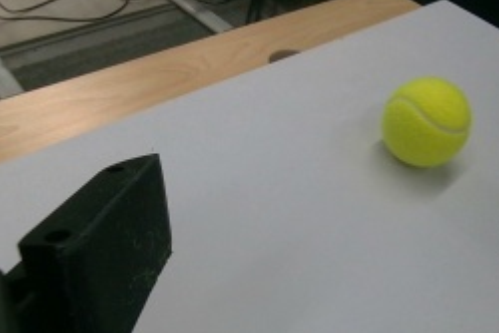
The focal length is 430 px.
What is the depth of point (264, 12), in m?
1.87
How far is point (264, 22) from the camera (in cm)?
50.9
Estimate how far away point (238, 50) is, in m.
0.46
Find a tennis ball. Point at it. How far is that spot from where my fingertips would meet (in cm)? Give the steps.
Where the fingertips would meet: at (330, 198), depth: about 10.8 cm
Tennis ball: at (428, 108), depth: about 29.9 cm
Ahead = object depth - fingertip depth = 29.9 - 10.8 = 19.1 cm
Right of the fingertips: about 7.6 cm
Down from the fingertips: about -7.1 cm
Straight-line distance = sqrt(ahead^2 + right^2 + down^2) = sqrt(19.1^2 + 7.6^2 + (-7.1)^2) = 21.7 cm
